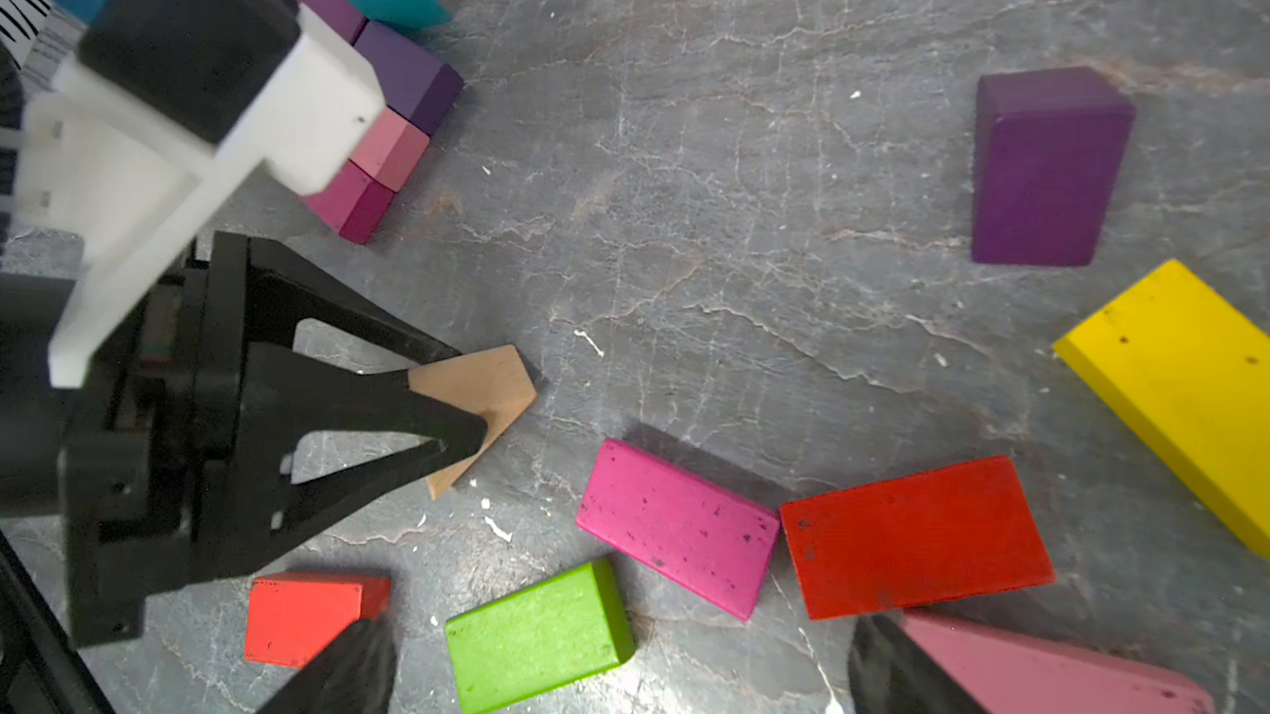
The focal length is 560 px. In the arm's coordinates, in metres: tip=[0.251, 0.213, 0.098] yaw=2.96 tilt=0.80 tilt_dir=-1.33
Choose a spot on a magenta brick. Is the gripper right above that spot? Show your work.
Magenta brick: pixel (679, 523)
Where the gripper would land: (726, 577)
Gap right in the image ~ -0.014 m
Gap up in the image ~ 0.013 m
Image right, in the arm's axes = (cos(yaw), sin(yaw)) = (cos(2.96), sin(2.96)) = (-0.984, 0.181)
Image up, in the arm's axes = (-sin(yaw), cos(yaw)) = (-0.181, -0.984)
Move = gap right * image right + gap up * image up = -0.014 * (-0.984, 0.181) + 0.013 * (-0.181, -0.984) = (0.011, -0.015) m
Target = tip + move = (0.251, 0.213) + (0.011, -0.015) = (0.262, 0.198) m
Length of the move = sqrt(0.011**2 + (-0.015)**2) = 0.019 m
Lined up (within 0.02 m)? 0.019 < 0.02, so yes
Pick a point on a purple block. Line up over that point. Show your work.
Purple block: pixel (1052, 117)
Where the gripper would land: (726, 577)
Gap right in the image ~ 0.092 m
Gap up in the image ~ 0.108 m
Image right, in the arm's axes = (cos(yaw), sin(yaw)) = (cos(2.96), sin(2.96)) = (-0.984, 0.181)
Image up, in the arm's axes = (-sin(yaw), cos(yaw)) = (-0.181, -0.984)
Move = gap right * image right + gap up * image up = 0.092 * (-0.984, 0.181) + 0.108 * (-0.181, -0.984) = (-0.110, -0.090) m
Target = tip + move = (0.251, 0.213) + (-0.110, -0.090) = (0.141, 0.123) m
Length of the move = sqrt((-0.110)**2 + (-0.090)**2) = 0.142 m
Already lined up (within 0.02 m)? 0.142 >= 0.02, so no
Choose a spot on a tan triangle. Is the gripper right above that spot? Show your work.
Tan triangle: pixel (480, 381)
Where the gripper would land: (726, 577)
Gap right in the image ~ -0.088 m
Gap up in the image ~ 0.057 m
Image right, in the arm's axes = (cos(yaw), sin(yaw)) = (cos(2.96), sin(2.96)) = (-0.984, 0.181)
Image up, in the arm's axes = (-sin(yaw), cos(yaw)) = (-0.181, -0.984)
Move = gap right * image right + gap up * image up = -0.088 * (-0.984, 0.181) + 0.057 * (-0.181, -0.984) = (0.076, -0.072) m
Target = tip + move = (0.251, 0.213) + (0.076, -0.072) = (0.327, 0.141) m
Length of the move = sqrt(0.076**2 + (-0.072)**2) = 0.105 m
Lined up (within 0.02 m)? 0.105 >= 0.02, so no
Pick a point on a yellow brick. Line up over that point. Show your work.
Yellow brick: pixel (1141, 342)
Where the gripper would land: (726, 577)
Gap right in the image ~ 0.105 m
Gap up in the image ~ 0.056 m
Image right, in the arm's axes = (cos(yaw), sin(yaw)) = (cos(2.96), sin(2.96)) = (-0.984, 0.181)
Image up, in the arm's axes = (-sin(yaw), cos(yaw)) = (-0.181, -0.984)
Move = gap right * image right + gap up * image up = 0.105 * (-0.984, 0.181) + 0.056 * (-0.181, -0.984) = (-0.113, -0.036) m
Target = tip + move = (0.251, 0.213) + (-0.113, -0.036) = (0.138, 0.177) m
Length of the move = sqrt((-0.113)**2 + (-0.036)**2) = 0.119 m
Already lined up (within 0.02 m)? 0.119 >= 0.02, so no
